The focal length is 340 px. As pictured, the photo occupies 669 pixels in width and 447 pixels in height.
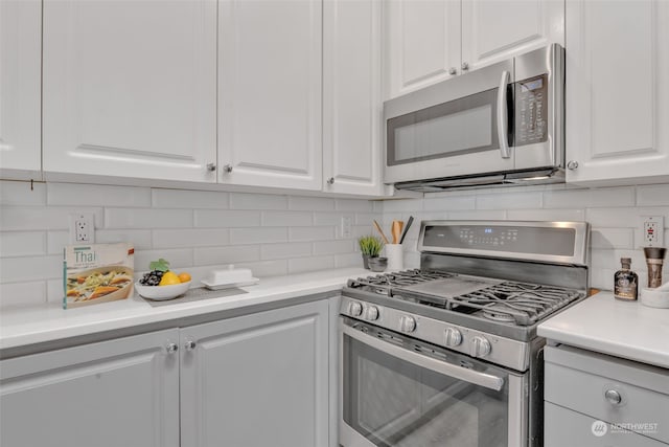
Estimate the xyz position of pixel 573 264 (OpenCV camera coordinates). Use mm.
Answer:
(1006, 172, 1452)

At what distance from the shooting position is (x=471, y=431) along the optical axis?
3.77ft

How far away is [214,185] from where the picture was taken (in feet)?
4.92

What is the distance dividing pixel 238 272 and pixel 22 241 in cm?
78

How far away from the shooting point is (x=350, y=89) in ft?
6.03

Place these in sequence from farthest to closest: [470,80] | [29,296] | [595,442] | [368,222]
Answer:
[368,222]
[470,80]
[29,296]
[595,442]

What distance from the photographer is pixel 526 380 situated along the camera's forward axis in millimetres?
1021

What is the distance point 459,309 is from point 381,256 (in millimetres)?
995

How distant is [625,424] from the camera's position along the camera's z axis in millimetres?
887

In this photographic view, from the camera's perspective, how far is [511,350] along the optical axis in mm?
1027

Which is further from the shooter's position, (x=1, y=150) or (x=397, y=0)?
(x=397, y=0)

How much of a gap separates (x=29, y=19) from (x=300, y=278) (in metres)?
1.38

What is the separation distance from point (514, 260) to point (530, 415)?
31.1 inches

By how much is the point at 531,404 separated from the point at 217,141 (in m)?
1.42

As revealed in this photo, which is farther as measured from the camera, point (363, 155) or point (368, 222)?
point (368, 222)

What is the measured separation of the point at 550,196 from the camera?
1.63m

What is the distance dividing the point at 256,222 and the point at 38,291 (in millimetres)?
923

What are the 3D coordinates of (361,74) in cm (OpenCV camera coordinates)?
(15, -81, 188)

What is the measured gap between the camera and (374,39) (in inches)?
76.3

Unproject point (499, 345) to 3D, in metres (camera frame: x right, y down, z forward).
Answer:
(0.50, 0.37, 1.06)

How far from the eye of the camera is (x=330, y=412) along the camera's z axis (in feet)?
5.19

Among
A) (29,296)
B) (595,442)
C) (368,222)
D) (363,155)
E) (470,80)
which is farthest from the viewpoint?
(368,222)

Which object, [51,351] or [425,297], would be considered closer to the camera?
[51,351]
